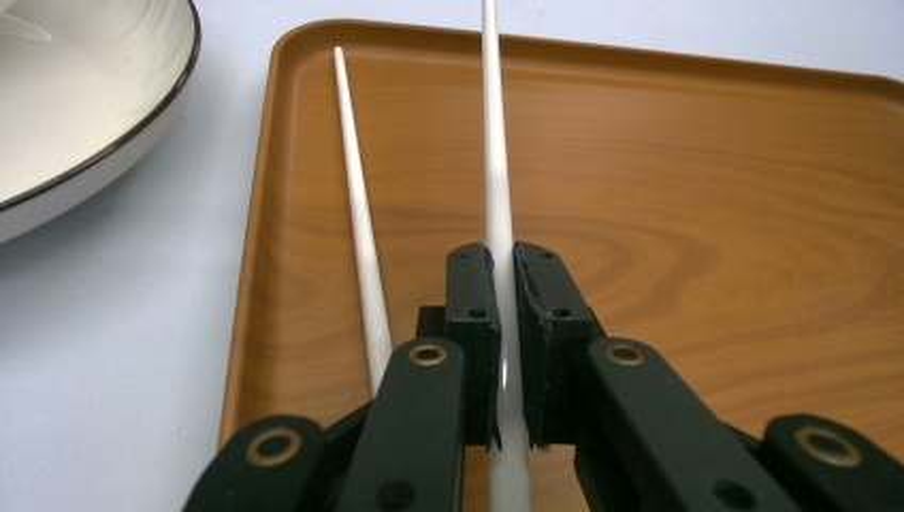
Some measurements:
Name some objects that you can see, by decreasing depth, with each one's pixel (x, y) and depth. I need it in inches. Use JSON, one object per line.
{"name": "brown wooden tray", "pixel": [745, 222], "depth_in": 7.2}
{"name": "white bowl", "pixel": [88, 88], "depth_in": 6.1}

